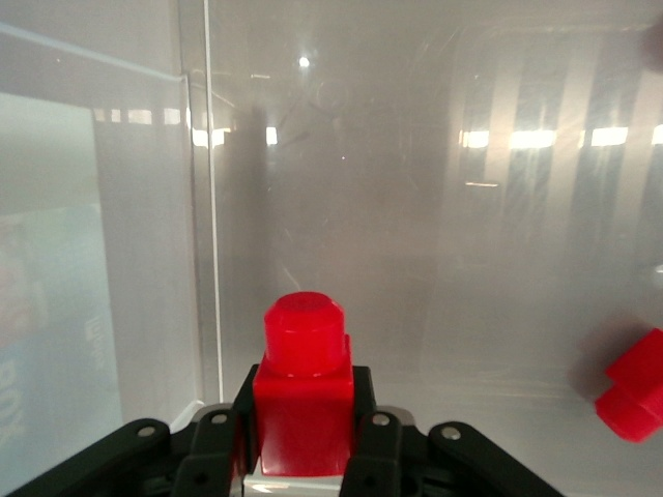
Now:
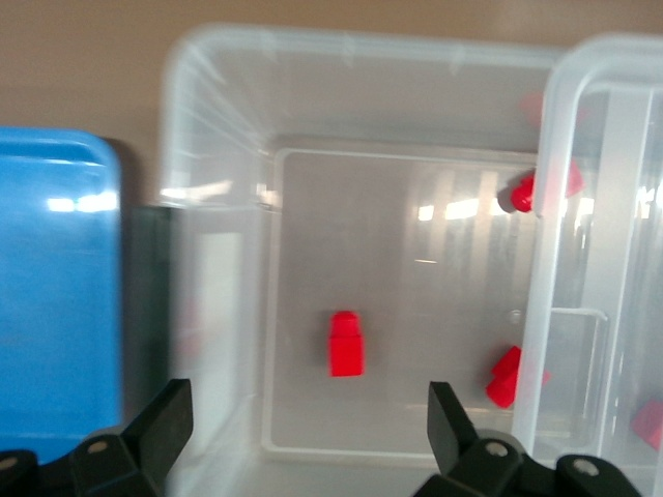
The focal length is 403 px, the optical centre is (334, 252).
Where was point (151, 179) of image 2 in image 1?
out of view
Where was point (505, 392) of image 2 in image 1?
[643, 418]
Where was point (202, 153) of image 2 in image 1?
out of view
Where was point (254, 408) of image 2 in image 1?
hidden
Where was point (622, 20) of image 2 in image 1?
out of view
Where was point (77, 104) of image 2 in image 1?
out of view
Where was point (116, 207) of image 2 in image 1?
out of view
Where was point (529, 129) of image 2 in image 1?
out of view
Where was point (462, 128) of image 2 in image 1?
out of view
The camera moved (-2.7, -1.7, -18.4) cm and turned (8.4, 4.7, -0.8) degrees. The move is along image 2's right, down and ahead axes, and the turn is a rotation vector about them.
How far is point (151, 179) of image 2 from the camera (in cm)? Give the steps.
Same point in image 1: out of view, so can't triangulate
Estimated depth ≈ 39.1 cm
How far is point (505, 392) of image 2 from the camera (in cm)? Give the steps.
Same point in image 1: (643, 418)
Lens distortion: small
Without the rotation = (643, 418) rotated by (-8.4, -4.7, 0.8) degrees = (611, 484)
Parallax in x = 611 − 505 = 106 px
Pixels from centre = 611 − 334 = 277 px
Depth = (focal length × move right − pixels from centre × move ahead) / parallax = (403 × (-2.7) − 277 × (-18.4)) / 106 = (-1088.1 − (-5096.8)) / 106 = 4008.7 / 106 = 37.8 cm
